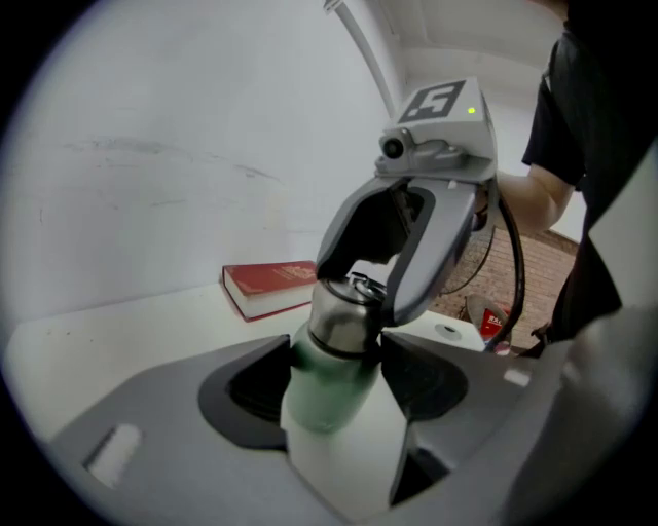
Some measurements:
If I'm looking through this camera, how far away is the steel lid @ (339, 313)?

9.1 cm.

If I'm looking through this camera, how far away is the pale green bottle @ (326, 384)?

9.3 cm.

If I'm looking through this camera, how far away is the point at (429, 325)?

30.3 cm.

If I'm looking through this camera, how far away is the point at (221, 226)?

31.4 cm.

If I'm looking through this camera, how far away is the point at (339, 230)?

12.0 cm.

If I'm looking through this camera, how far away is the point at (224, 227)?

32.1 cm.

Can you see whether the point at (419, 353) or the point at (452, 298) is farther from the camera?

The point at (452, 298).

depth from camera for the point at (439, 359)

6.3 cm.

